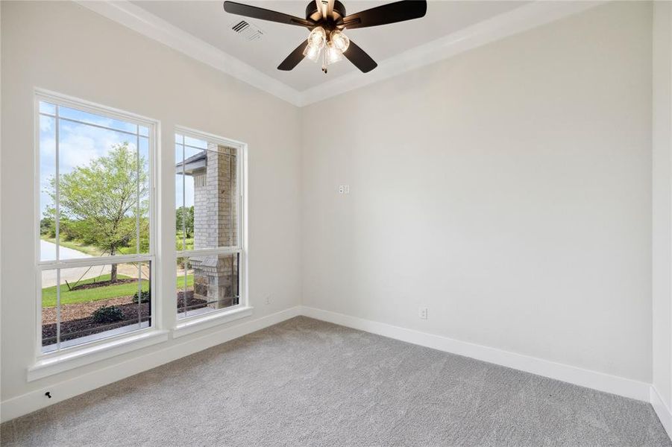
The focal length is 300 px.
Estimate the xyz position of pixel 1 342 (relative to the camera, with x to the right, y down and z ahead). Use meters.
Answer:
(-2.19, 0.78, 1.98)

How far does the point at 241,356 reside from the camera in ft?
9.77

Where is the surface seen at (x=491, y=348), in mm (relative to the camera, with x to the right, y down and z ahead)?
(1461, 1171, 2836)

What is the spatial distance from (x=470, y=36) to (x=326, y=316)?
355 centimetres

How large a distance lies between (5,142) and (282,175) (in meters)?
2.55

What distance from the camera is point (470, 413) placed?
2100 millimetres

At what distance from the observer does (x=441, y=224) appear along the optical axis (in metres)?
3.13

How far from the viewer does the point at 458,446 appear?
1.79 m

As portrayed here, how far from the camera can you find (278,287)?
158 inches

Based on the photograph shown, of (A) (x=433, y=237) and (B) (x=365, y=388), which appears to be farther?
(A) (x=433, y=237)

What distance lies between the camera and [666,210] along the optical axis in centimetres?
197

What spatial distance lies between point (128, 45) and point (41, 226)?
1653 millimetres

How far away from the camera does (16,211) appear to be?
206cm

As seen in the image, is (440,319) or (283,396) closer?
(283,396)

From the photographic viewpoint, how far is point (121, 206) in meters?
2.67

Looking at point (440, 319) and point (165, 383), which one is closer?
point (165, 383)

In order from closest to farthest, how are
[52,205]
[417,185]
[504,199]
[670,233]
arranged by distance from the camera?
[670,233]
[52,205]
[504,199]
[417,185]

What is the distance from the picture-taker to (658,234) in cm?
208

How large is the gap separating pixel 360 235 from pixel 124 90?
107 inches

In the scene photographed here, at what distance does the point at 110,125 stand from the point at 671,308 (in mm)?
4318

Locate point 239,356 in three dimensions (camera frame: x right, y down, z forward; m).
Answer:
(-0.95, 1.31, 2.98)

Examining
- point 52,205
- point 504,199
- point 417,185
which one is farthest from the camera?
point 417,185

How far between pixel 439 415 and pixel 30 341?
2889 millimetres
